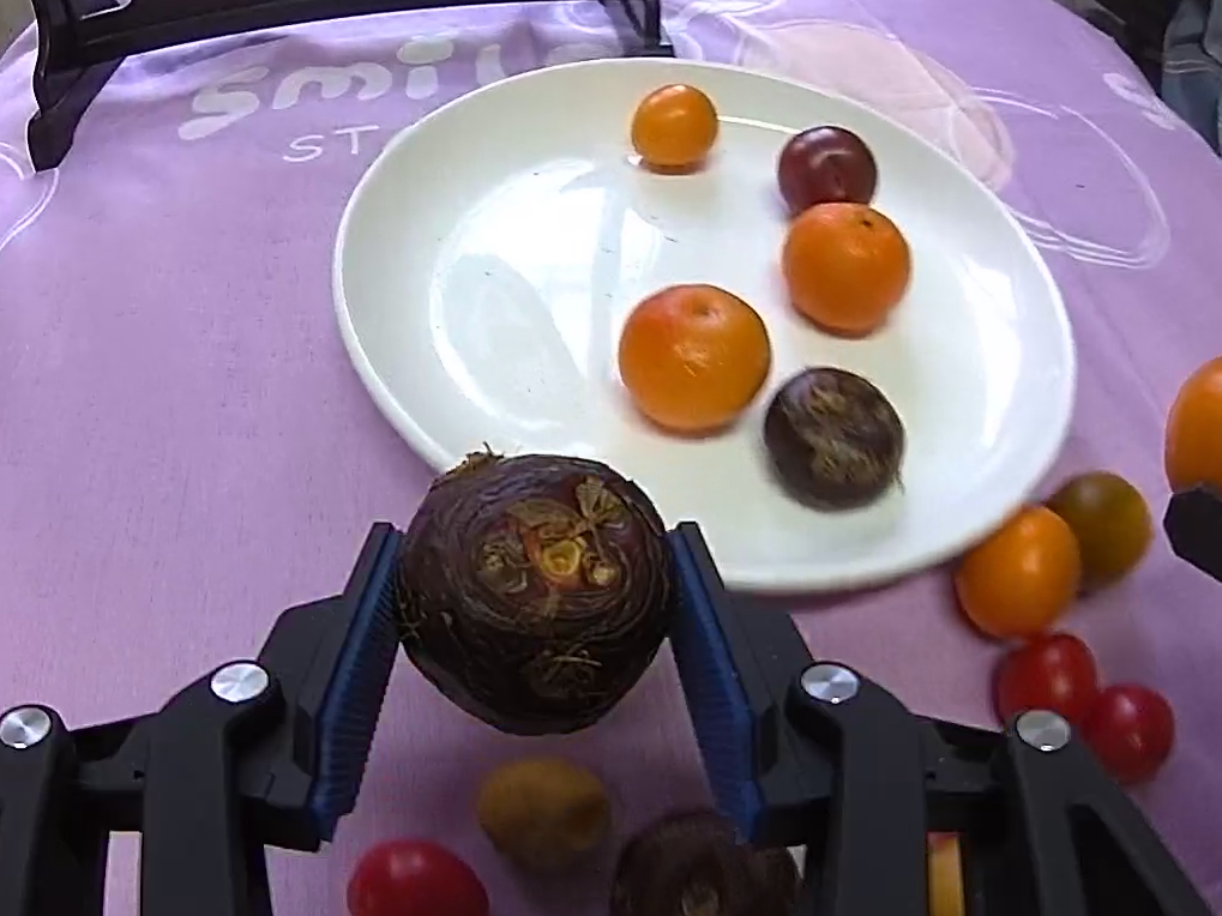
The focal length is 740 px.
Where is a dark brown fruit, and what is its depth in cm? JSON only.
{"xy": [531, 577], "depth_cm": 9.8}
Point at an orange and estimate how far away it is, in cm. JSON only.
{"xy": [692, 355], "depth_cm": 19.4}
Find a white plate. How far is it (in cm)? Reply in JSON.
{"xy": [498, 246], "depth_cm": 26.9}
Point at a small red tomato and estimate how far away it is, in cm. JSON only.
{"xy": [419, 902], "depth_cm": 12.0}
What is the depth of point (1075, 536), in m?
0.168
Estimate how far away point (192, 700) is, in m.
0.071
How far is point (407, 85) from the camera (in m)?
0.351
